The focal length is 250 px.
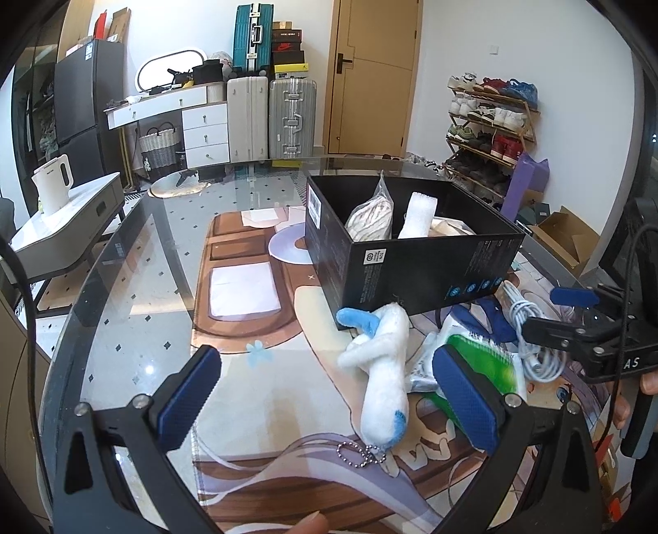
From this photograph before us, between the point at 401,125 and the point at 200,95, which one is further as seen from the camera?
the point at 401,125

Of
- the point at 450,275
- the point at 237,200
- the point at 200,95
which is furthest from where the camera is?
the point at 200,95

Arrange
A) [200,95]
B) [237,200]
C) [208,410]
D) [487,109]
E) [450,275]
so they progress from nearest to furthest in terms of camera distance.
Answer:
[208,410] → [450,275] → [237,200] → [487,109] → [200,95]

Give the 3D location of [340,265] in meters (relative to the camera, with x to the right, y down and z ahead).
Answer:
(0.007, -0.005, 0.154)

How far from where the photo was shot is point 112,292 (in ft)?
0.616

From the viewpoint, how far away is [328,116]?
2053 mm

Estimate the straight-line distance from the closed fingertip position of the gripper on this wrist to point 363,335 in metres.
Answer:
0.036

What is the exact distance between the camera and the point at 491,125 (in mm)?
1135

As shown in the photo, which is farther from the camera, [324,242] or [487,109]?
[487,109]

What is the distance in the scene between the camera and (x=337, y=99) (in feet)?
6.428

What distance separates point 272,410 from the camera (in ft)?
0.418

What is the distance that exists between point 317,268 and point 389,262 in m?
0.086

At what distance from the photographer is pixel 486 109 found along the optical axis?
1.138 m

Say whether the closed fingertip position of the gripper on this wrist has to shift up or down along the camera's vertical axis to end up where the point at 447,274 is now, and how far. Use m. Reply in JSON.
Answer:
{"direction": "up", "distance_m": 0.034}

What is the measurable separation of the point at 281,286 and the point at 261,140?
5.907ft

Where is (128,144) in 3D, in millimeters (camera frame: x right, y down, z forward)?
(-1727, -1116, 1454)

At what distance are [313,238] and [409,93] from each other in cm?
271.5

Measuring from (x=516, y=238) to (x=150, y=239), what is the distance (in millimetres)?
402

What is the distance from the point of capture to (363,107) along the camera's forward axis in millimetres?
2061

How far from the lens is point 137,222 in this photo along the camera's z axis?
29.9 centimetres

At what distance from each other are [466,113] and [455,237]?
174.9 centimetres

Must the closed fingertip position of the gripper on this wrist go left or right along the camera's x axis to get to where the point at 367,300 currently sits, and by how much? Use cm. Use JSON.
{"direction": "right", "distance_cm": 2.6}

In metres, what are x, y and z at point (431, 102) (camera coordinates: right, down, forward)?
(0.997, -1.650, 1.890)

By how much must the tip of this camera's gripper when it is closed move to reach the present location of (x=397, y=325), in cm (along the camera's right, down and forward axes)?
(3.9, -0.5, 0.6)

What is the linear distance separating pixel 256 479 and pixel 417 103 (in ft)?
9.433

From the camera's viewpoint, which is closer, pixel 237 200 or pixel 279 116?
pixel 237 200

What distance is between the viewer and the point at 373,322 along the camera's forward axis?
15.0 cm
